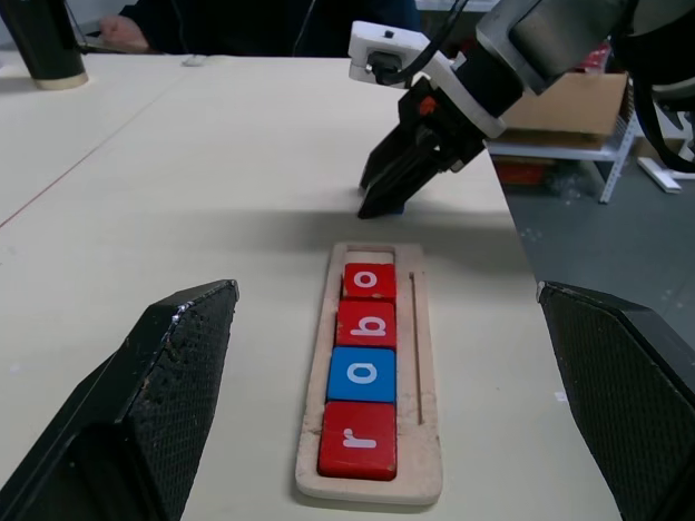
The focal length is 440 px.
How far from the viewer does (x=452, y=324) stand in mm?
250

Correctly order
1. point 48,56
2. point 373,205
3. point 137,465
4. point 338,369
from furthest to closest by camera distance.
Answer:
point 48,56
point 373,205
point 338,369
point 137,465

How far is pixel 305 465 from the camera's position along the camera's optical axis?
0.585 feet

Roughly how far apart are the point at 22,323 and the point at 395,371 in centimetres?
21.0

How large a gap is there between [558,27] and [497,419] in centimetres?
21.2

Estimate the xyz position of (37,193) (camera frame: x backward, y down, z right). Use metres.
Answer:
(-0.360, -0.056, -0.257)

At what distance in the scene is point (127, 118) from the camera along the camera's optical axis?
1.615ft

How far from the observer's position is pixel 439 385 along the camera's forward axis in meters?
0.216

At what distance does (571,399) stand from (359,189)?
11.66 inches

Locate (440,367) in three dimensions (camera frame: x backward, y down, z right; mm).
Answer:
(-225, 55, 47)

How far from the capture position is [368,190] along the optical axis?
0.331 meters

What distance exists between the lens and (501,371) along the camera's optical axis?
224 millimetres

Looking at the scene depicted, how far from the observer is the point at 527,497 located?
6.85 inches

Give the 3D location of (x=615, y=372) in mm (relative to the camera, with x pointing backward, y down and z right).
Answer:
(-74, 19, 46)

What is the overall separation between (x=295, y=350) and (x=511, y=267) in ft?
0.508

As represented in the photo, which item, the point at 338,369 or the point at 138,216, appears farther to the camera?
the point at 138,216

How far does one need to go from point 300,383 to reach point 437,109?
190 millimetres

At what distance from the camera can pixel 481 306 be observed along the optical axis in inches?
10.27

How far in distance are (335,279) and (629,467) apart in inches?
8.29

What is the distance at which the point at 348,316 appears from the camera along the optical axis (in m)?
0.240

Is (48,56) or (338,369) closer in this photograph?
(338,369)

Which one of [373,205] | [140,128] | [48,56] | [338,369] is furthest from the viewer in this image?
[48,56]
